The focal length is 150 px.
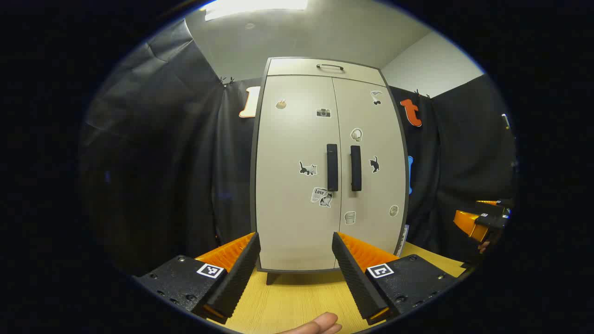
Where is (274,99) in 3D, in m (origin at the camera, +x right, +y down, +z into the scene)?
(-0.071, -0.260, 0.436)

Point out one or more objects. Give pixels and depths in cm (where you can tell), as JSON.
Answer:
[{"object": "yellow tabletop", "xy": [297, 297]}, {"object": "pale double-door shoe cabinet", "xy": [297, 222], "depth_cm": 40.0}]

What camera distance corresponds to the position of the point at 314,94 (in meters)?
0.442

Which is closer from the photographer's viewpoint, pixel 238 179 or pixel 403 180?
pixel 403 180

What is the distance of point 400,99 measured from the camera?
0.749m

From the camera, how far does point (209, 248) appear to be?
2.210 ft

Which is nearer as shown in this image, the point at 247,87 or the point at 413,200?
the point at 413,200

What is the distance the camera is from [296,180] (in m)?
0.412

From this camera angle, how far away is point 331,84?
44.8 centimetres

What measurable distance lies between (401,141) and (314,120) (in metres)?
0.318

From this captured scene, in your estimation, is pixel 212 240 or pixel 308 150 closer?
pixel 308 150

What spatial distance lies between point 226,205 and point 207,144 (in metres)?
0.434

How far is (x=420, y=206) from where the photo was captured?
692mm

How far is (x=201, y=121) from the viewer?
685 millimetres

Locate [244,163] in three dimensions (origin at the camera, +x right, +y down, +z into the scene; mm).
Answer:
(-306, -34, 838)

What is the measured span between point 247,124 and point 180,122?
0.428 m

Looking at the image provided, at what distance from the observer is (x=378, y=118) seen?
0.431m

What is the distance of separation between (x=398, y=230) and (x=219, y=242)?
3.369ft
